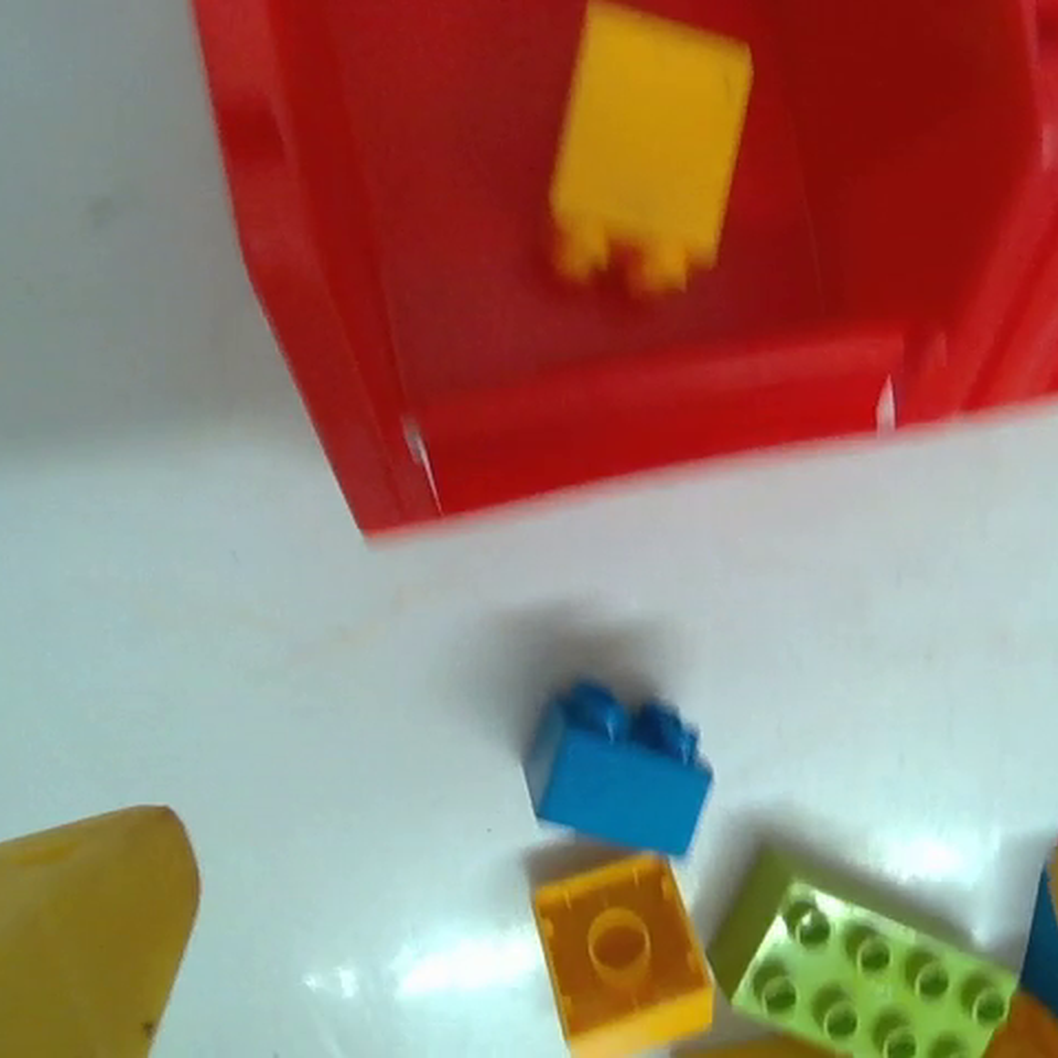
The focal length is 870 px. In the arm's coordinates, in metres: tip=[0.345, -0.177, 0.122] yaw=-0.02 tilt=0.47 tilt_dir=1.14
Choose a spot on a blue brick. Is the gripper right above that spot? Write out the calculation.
Blue brick: pixel (618, 776)
Spot straight below the gripper: (529, 676)
Error right in the image ~ 0.013 m
Error up in the image ~ -0.015 m
Image right, in the arm's axes = (cos(yaw), sin(yaw)) = (cos(-0.02), sin(-0.02)) = (1.000, -0.020)
Image up, in the arm's axes = (-sin(yaw), cos(yaw)) = (0.020, 1.000)
Move = error right * image right + error up * image up = 0.013 * (1.000, -0.020) + (-0.015) * (0.020, 1.000) = (0.013, -0.015) m
Goal = tip + move = (0.345, -0.177) + (0.013, -0.015) = (0.358, -0.192) m
Distance to move = sqrt(0.013**2 + (-0.015)**2) = 0.01985 m
Lined up (within 0.02 m)? 0.01985 < 0.02, so yes
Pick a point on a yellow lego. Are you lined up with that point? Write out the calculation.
Yellow lego: pixel (646, 155)
Spot straight below the gripper: (529, 676)
Error right in the image ~ 0.020 m
Error up in the image ~ 0.102 m
Image right, in the arm's axes = (cos(yaw), sin(yaw)) = (cos(-0.02), sin(-0.02)) = (1.000, -0.020)
Image up, in the arm's axes = (-sin(yaw), cos(yaw)) = (0.020, 1.000)
Move = error right * image right + error up * image up = 0.020 * (1.000, -0.020) + 0.102 * (0.020, 1.000) = (0.022, 0.102) m
Goal = tip + move = (0.345, -0.177) + (0.022, 0.102) = (0.367, -0.075) m
Distance to move = sqrt(0.022**2 + 0.102**2) = 0.104 m
Lined up (within 0.02 m)? 0.104 >= 0.02, so no
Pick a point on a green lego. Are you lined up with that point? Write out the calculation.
Green lego: pixel (814, 964)
Spot straight below the gripper: (529, 676)
Error right in the image ~ 0.059 m
Error up in the image ~ -0.064 m
Image right, in the arm's axes = (cos(yaw), sin(yaw)) = (cos(-0.02), sin(-0.02)) = (1.000, -0.020)
Image up, in the arm's axes = (-sin(yaw), cos(yaw)) = (0.020, 1.000)
Move = error right * image right + error up * image up = 0.059 * (1.000, -0.020) + (-0.064) * (0.020, 1.000) = (0.058, -0.065) m
Goal = tip + move = (0.345, -0.177) + (0.058, -0.065) = (0.403, -0.242) m
Distance to move = sqrt(0.058**2 + (-0.065)**2) = 0.087 m
Lined up (within 0.02 m)? 0.087 >= 0.02, so no
